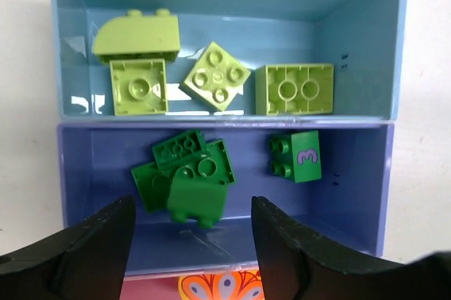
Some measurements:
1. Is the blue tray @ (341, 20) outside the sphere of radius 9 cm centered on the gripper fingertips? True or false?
True.
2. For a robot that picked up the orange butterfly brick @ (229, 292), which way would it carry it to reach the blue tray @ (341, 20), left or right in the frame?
Right.
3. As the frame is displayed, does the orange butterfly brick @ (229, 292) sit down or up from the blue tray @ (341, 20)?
Down.
